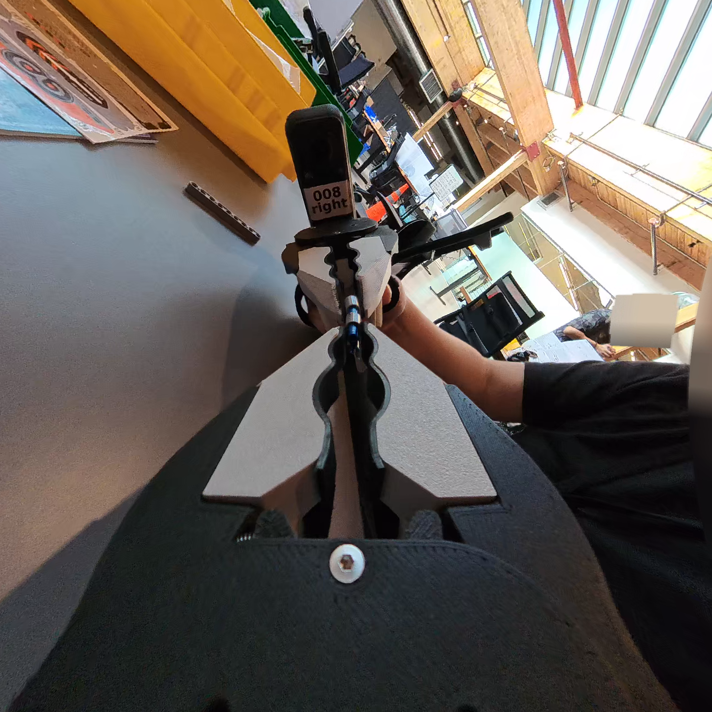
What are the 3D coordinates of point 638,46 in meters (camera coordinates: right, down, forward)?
(3.965, -4.356, 4.200)

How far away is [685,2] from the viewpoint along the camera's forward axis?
11.861 ft

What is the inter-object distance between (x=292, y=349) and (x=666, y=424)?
15.32 inches

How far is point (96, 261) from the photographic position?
0.543 ft

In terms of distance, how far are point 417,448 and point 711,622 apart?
328mm

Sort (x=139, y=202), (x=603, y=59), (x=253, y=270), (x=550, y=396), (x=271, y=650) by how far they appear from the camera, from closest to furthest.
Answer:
(x=271, y=650), (x=139, y=202), (x=253, y=270), (x=550, y=396), (x=603, y=59)

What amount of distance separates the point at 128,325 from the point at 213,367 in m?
0.049

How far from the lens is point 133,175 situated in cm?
22.1

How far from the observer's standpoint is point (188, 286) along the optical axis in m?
0.207

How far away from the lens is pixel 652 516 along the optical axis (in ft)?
0.889

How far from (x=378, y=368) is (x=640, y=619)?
32.4 centimetres

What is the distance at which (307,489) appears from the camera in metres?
0.070

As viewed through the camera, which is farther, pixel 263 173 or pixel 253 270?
pixel 263 173

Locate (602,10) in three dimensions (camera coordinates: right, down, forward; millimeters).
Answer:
(3650, -5103, 4418)

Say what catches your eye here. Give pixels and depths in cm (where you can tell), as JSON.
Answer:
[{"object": "green bin", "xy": [308, 73]}, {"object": "small blue pin", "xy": [351, 336], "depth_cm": 13.9}, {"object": "grey table", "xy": [96, 327], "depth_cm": 14.8}]

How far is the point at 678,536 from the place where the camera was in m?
0.258

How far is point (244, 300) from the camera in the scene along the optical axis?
0.804 feet

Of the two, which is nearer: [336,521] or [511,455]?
[511,455]
